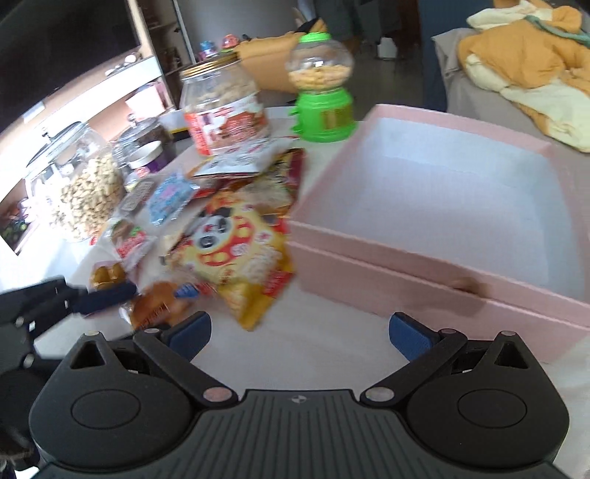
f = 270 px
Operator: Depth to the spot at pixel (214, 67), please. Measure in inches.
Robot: About 11.3 inches
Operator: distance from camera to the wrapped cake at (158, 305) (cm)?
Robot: About 18.3 centimetres
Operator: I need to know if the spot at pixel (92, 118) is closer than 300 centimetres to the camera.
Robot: Yes
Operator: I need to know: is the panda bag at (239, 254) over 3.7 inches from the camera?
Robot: Yes
